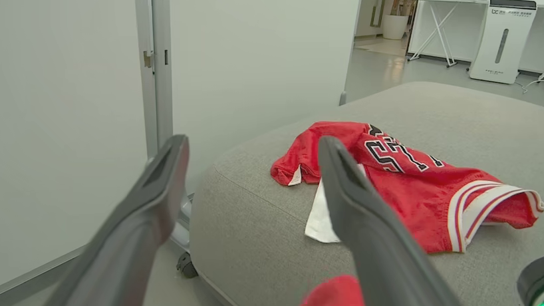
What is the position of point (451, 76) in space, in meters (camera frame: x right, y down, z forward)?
(1.709, -0.732, 3.206)

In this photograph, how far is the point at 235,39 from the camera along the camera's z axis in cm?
88.1

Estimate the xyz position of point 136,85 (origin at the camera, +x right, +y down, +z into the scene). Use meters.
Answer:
(-0.300, -0.150, 0.697)

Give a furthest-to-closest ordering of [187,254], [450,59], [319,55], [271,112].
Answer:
[450,59] → [319,55] → [271,112] → [187,254]

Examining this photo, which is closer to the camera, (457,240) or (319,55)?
(457,240)

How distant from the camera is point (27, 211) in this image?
60.0 cm

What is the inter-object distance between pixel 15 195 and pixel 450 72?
3718 mm

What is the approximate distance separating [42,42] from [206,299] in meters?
0.61

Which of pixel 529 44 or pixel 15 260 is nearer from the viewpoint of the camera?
pixel 15 260

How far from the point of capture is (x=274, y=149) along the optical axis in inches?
24.41

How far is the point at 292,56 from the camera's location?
1.11 meters

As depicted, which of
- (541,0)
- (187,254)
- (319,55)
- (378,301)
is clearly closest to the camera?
(378,301)

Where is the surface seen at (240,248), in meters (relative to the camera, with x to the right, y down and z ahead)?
(-0.051, 0.152, 0.534)

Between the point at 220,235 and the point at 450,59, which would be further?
the point at 450,59

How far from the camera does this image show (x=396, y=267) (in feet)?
0.22

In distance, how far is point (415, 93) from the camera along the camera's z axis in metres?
1.01

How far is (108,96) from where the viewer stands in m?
0.65

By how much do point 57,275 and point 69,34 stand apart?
536 mm

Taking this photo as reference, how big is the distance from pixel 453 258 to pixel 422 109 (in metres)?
0.54

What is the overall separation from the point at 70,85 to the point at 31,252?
352 millimetres

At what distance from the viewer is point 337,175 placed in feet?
0.30

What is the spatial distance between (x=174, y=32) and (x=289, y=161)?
427mm

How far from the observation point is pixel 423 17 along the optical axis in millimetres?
3685
